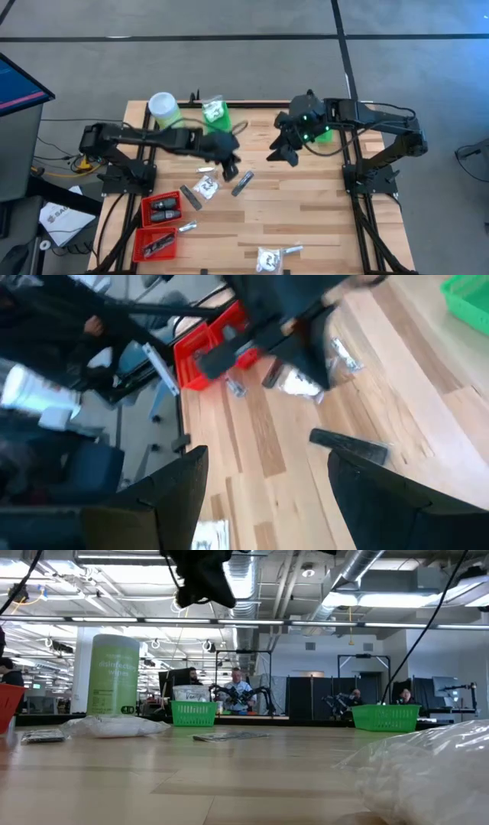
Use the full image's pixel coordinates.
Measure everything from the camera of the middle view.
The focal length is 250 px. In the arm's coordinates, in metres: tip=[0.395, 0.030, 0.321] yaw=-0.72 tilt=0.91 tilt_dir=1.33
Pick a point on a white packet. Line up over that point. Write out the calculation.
White packet: at (299, 386)
Going straight down, the gripper lands at: (366, 503)
Error right in the image ~ -0.074 m
Error up in the image ~ 0.210 m
Image right, in the arm's axes = (cos(yaw), sin(yaw)) = (cos(-0.72), sin(-0.72)) = (0.752, -0.659)
Image up, in the arm's axes = (-sin(yaw), cos(yaw)) = (0.659, 0.752)
Move = error right * image right + error up * image up = -0.074 * (0.752, -0.659) + 0.210 * (0.659, 0.752) = (0.083, 0.207) m
Target = tip + move = (0.395, 0.030) + (0.083, 0.207) = (0.478, 0.237) m
Distance to move = sqrt(0.083**2 + 0.207**2) = 0.223 m
Already lined up (within 0.02 m)? 0.223 >= 0.02, so no
